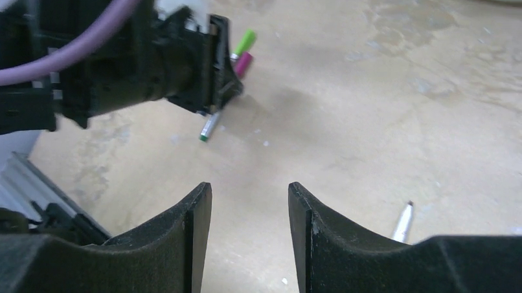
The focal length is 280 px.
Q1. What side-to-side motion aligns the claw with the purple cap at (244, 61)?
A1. Left by 0.4 inches

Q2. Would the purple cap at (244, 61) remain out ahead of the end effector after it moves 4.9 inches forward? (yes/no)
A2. Yes

